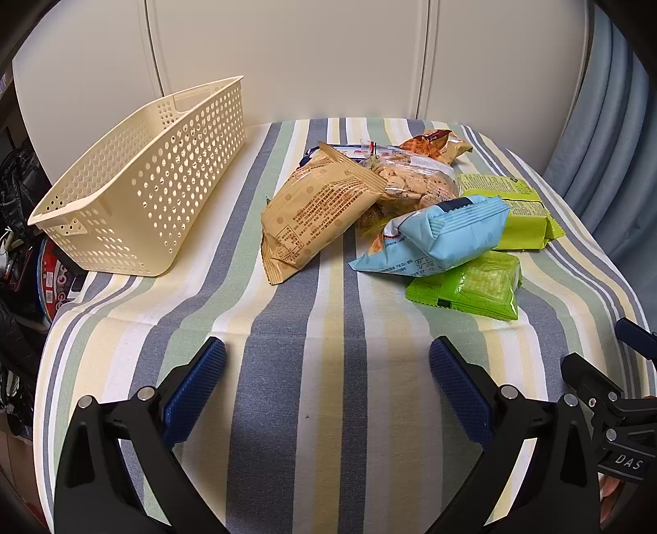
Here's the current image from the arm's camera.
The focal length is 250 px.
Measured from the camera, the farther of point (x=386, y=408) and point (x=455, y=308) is point (x=455, y=308).
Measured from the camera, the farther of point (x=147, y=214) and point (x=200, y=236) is point (x=200, y=236).
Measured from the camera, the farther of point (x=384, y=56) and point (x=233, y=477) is point (x=384, y=56).
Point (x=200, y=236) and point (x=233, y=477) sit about 20.7 centimetres from each other.
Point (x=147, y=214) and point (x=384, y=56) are 40.2 centimetres apart.
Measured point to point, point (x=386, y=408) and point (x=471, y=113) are 52.1 centimetres apart.
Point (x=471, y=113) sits 36.4 centimetres from the camera.
